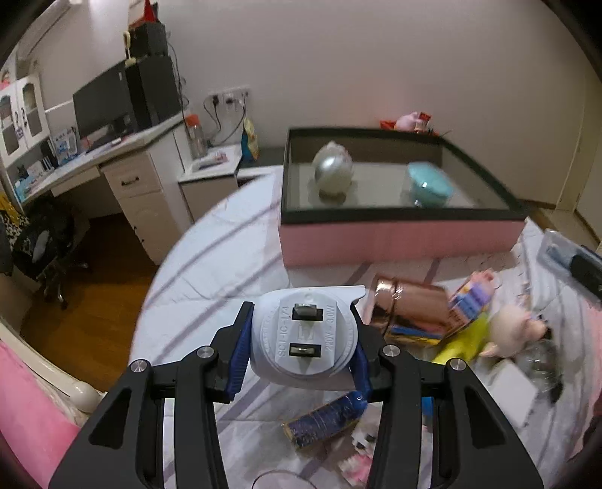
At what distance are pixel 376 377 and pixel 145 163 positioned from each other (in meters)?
1.011

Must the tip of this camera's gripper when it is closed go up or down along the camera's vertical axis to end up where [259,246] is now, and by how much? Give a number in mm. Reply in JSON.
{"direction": "up", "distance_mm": 35}

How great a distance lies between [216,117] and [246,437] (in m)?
1.374

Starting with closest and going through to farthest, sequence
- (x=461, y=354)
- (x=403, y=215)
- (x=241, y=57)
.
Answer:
1. (x=461, y=354)
2. (x=403, y=215)
3. (x=241, y=57)

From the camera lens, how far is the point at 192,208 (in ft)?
3.626

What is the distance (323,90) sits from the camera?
3.387 ft

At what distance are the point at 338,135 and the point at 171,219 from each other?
0.907 metres

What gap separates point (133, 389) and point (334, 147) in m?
0.290

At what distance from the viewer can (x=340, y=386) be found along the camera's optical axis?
0.277 ft

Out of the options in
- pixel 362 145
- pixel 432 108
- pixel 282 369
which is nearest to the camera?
pixel 282 369

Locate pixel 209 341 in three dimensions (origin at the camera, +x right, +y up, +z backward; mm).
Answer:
(-62, -68, -150)

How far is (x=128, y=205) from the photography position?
34.76 inches

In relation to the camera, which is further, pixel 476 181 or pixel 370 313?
pixel 476 181

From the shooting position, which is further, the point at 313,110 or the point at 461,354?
the point at 313,110

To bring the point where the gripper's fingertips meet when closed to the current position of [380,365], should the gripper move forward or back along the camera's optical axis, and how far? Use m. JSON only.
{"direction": "back", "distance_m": 0.061}

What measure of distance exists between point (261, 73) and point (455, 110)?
3.965 ft

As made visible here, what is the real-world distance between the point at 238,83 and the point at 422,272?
1275 millimetres

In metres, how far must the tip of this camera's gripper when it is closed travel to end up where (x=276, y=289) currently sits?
0.055

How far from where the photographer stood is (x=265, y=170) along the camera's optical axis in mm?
1030

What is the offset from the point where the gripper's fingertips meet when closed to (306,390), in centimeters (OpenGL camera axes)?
(0.7, -5.4, 0.6)

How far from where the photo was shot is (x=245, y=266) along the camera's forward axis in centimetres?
20.2

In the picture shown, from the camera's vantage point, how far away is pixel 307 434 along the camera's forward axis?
95 mm

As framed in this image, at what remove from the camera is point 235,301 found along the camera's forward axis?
0.574 feet

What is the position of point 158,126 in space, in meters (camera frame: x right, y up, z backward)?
(-0.591, 0.525, -0.781)

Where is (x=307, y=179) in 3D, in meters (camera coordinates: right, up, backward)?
(0.018, 0.092, -0.305)

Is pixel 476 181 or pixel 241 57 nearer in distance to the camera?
pixel 476 181

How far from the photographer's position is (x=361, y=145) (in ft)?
1.102
